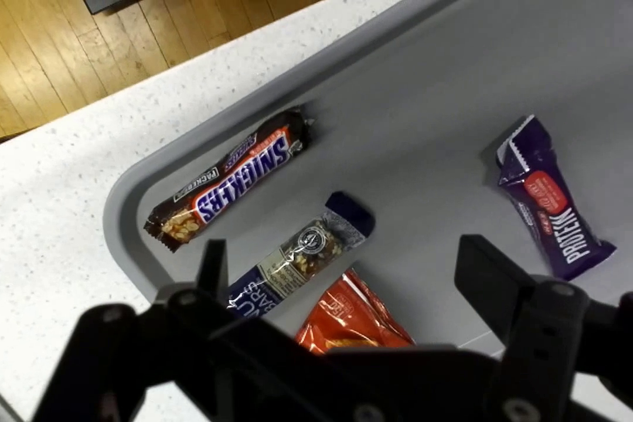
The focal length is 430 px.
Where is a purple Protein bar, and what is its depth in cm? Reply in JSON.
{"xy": [532, 182], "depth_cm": 30.3}
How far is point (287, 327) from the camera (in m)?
0.36
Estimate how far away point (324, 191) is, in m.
0.32
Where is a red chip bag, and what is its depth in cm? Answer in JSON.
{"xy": [350, 321], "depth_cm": 33.4}
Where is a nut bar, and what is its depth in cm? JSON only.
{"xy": [186, 213], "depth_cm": 28.7}
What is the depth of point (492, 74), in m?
0.29
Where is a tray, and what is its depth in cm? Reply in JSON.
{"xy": [418, 88], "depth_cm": 29.5}
